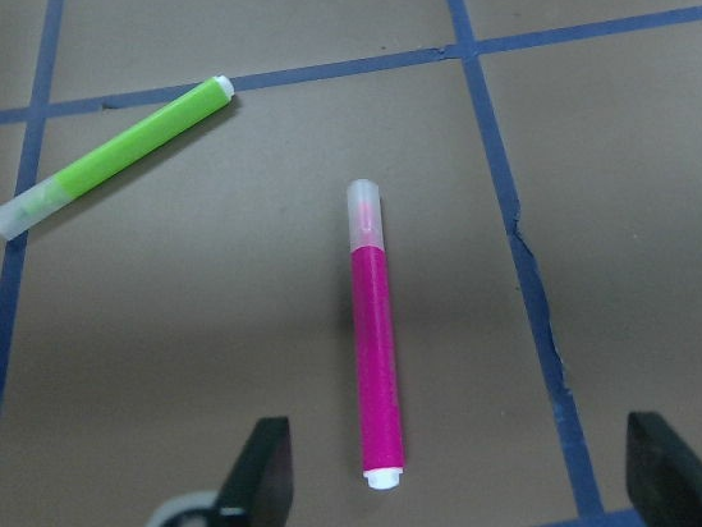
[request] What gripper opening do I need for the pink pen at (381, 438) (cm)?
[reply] 1.5 cm
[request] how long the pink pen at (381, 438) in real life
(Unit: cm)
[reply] 13.4 cm
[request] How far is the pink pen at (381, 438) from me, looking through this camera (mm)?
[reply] 228 mm
